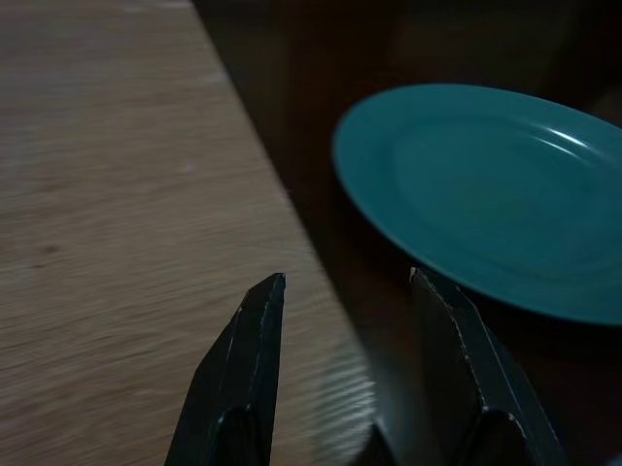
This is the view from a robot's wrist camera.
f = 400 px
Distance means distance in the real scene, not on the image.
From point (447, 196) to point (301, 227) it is 3.8 inches.
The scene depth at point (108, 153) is 8.3 inches.
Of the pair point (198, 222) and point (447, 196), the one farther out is point (447, 196).
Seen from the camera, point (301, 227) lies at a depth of 7.2 inches.
